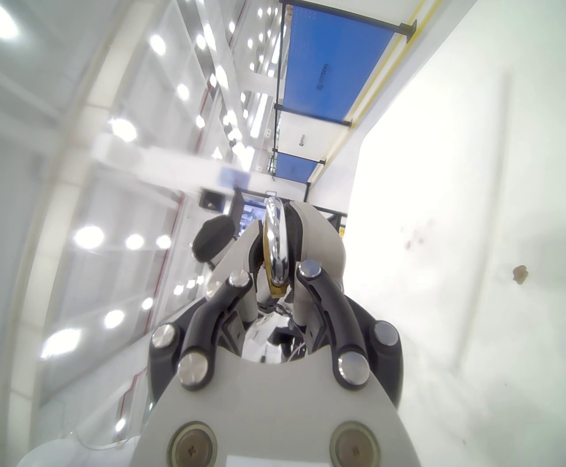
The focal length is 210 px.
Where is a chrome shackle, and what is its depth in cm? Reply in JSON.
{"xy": [275, 238], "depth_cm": 10.2}
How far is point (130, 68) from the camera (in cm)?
222.1
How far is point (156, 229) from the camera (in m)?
3.862
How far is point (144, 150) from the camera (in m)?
3.012
